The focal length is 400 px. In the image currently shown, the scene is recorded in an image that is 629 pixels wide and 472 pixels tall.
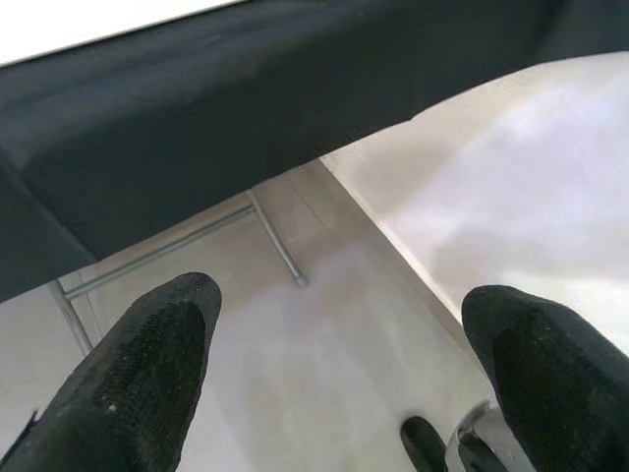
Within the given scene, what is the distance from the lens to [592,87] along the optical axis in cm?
38.9

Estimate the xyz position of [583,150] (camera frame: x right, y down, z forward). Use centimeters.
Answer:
(29.0, -9.3, 43.2)

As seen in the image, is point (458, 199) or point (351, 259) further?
point (351, 259)

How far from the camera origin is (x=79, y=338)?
2.529ft

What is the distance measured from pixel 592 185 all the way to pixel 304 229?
584 mm

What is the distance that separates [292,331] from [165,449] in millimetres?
792

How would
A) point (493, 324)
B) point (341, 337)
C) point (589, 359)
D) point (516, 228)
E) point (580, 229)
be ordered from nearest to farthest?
point (589, 359) → point (493, 324) → point (580, 229) → point (516, 228) → point (341, 337)

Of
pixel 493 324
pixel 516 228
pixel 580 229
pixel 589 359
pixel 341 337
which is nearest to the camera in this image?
pixel 589 359

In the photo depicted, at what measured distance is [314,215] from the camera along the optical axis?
93.7 centimetres

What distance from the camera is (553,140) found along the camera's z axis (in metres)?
0.454

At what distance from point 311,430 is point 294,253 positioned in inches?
14.27

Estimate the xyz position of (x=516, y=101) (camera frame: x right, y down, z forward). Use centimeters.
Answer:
(23.4, -15.8, 46.6)

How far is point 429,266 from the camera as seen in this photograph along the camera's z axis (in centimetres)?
86.5

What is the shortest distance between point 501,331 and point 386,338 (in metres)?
0.792

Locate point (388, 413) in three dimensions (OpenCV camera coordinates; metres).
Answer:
(0.146, 0.355, 0.806)

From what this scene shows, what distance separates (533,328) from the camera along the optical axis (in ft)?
0.244

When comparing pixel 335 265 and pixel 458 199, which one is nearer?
pixel 458 199

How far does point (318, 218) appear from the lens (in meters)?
0.933

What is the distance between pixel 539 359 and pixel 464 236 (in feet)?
2.197

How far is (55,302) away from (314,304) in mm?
522

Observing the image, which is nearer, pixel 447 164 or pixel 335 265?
pixel 447 164

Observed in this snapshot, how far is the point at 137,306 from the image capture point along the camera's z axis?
7.9 cm

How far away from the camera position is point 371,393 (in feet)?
2.676
